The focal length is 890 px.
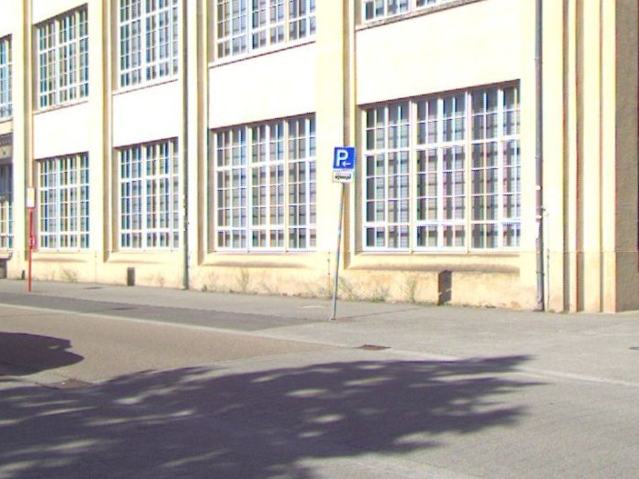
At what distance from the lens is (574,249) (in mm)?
18380

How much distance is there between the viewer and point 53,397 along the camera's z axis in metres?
8.56

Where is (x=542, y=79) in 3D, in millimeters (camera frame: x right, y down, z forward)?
(4462, -3089, 18409)

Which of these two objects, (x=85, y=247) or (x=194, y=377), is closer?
(x=194, y=377)

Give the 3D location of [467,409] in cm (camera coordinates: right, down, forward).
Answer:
(131, 145, 802)

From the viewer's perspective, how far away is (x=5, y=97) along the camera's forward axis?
37.5 meters

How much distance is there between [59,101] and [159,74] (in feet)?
21.7

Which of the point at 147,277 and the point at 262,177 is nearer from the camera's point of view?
the point at 262,177

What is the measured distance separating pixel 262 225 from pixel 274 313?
8.02m

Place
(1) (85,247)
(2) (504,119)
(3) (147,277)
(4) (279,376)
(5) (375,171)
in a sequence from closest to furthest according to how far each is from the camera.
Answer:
(4) (279,376)
(2) (504,119)
(5) (375,171)
(3) (147,277)
(1) (85,247)

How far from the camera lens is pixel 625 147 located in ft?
61.4

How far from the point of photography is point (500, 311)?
17293 mm

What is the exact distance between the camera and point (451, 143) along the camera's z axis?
2106cm

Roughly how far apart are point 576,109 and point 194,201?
40.0ft

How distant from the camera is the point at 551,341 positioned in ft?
43.0

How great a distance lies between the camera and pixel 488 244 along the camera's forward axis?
19997mm

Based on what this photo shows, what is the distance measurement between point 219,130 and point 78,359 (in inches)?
646

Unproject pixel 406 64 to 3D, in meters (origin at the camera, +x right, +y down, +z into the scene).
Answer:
(2.02, -3.94, 21.32)

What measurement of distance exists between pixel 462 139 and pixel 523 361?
9614mm

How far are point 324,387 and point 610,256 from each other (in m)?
10.9

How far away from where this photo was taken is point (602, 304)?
59.9 feet

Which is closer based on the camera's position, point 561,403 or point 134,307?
point 561,403

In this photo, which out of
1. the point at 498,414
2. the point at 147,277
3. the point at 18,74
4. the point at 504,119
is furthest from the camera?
the point at 18,74
